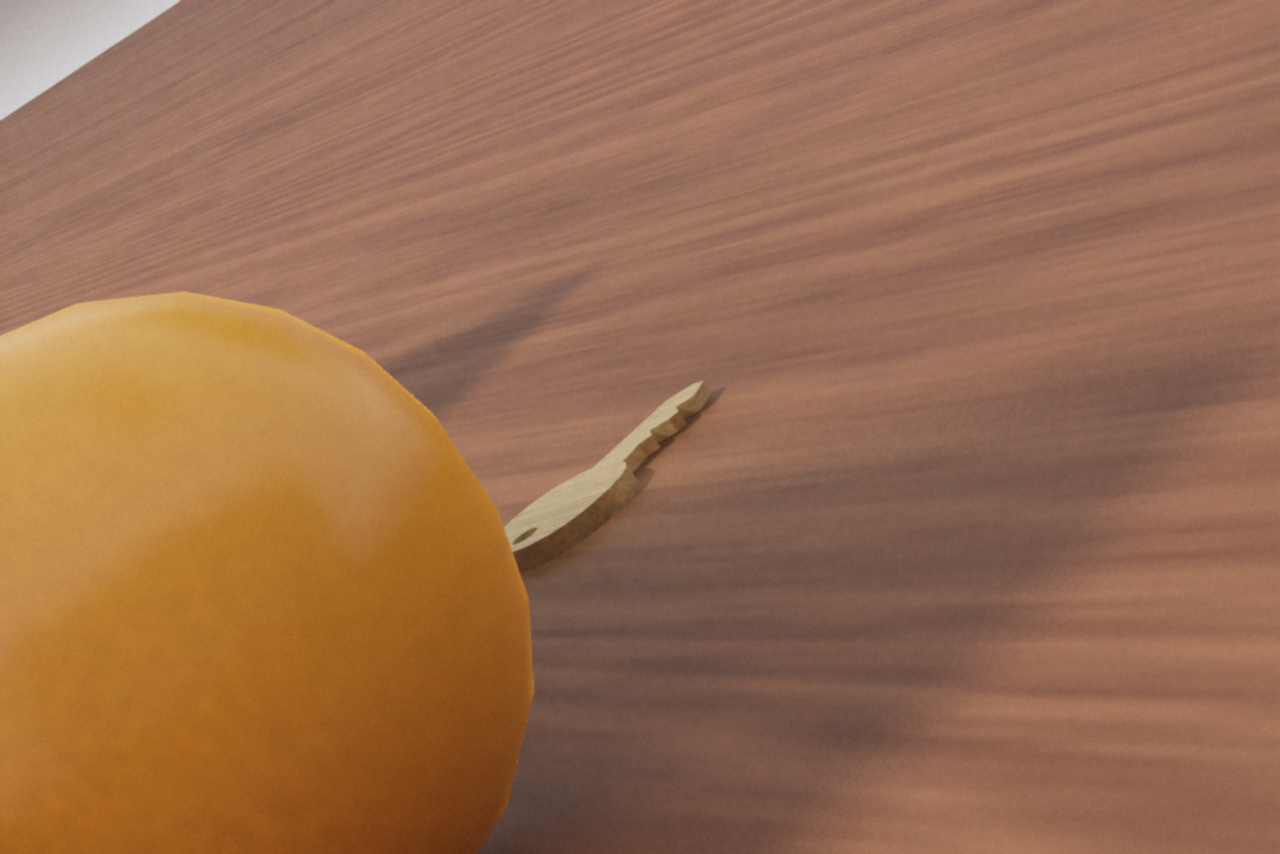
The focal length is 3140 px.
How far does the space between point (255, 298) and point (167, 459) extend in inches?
23.20

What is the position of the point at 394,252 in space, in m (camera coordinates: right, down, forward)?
(-0.061, -0.043, 0.777)

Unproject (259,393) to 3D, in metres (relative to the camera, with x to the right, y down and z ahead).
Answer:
(-0.034, -0.003, 0.285)

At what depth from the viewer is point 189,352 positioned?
28.7cm

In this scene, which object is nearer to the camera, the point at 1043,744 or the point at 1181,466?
the point at 1043,744

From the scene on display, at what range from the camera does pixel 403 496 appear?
28.7cm

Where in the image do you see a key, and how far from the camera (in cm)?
[596,487], 41.8 cm

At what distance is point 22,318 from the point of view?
4.144ft

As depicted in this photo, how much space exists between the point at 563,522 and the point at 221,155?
104.4 centimetres

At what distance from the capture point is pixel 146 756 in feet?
0.884

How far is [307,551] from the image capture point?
27.7 cm

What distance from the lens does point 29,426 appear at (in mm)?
279

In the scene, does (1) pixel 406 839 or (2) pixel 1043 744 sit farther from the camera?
(1) pixel 406 839

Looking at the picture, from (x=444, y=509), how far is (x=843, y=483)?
0.271 feet

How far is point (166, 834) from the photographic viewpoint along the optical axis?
0.271 m

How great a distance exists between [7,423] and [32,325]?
0.073ft

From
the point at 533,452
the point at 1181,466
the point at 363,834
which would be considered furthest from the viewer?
the point at 533,452

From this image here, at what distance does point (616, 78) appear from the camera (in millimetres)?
829
